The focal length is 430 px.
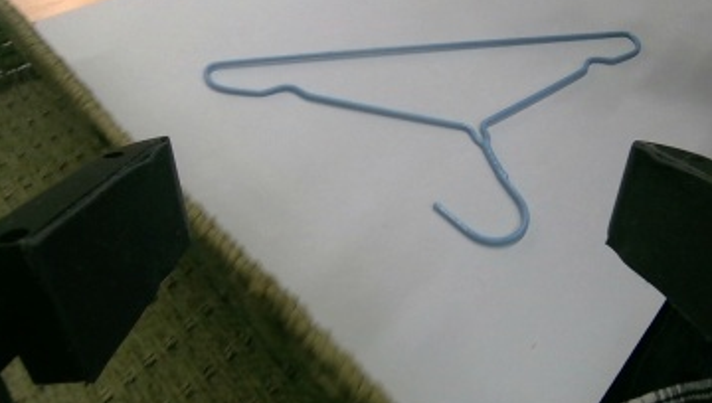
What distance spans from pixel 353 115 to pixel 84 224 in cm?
27.1

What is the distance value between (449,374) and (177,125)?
244 millimetres

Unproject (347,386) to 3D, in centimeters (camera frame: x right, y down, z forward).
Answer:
(-0.2, 4.1, 9.6)

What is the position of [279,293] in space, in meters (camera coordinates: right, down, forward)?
(-0.019, 0.023, 0.109)

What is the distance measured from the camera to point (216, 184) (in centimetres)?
28.0

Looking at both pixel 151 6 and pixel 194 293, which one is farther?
pixel 151 6

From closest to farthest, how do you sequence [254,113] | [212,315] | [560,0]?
[212,315]
[254,113]
[560,0]

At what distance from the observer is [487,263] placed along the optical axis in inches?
9.93

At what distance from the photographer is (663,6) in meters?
0.435

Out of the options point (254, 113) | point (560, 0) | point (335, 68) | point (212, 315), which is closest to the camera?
point (212, 315)

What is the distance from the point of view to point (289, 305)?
10.7 cm

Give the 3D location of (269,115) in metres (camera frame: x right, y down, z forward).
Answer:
(-0.063, -0.064, 0.320)

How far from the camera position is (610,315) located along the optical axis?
0.772ft

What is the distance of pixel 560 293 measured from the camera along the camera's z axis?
0.795ft

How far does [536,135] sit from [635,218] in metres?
0.258

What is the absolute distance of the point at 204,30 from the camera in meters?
0.379

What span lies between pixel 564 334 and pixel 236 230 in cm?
19.5

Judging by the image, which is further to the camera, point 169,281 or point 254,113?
point 254,113

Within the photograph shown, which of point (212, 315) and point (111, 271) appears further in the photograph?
point (212, 315)

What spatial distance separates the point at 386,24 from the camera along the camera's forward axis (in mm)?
394

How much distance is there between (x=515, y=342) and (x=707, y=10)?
45.1cm

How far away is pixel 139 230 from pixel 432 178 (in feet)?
0.761

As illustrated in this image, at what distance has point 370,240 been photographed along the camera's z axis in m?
0.259
